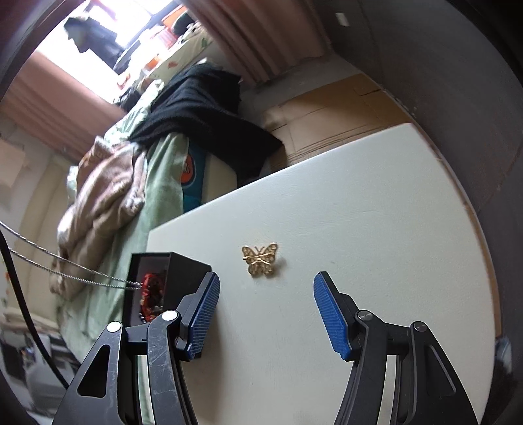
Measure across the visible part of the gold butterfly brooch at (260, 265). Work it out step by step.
Physical span: about 2.6 cm
Opposite edges: (259, 248), (262, 275)
Span in the image = sqrt((262 - 259)^2 + (275 - 248)^2) = 27 px
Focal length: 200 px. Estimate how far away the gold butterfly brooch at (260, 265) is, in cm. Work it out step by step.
Depth = focal length * physical span / span in the image = 200 * 2.6 / 27 = 19.3 cm
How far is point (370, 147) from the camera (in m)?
0.175
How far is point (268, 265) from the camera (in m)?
0.186
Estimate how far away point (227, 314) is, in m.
0.191
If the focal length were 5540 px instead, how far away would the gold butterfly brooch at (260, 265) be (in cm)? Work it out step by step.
Depth = focal length * physical span / span in the image = 5540 * 2.6 / 27 = 533.5 cm
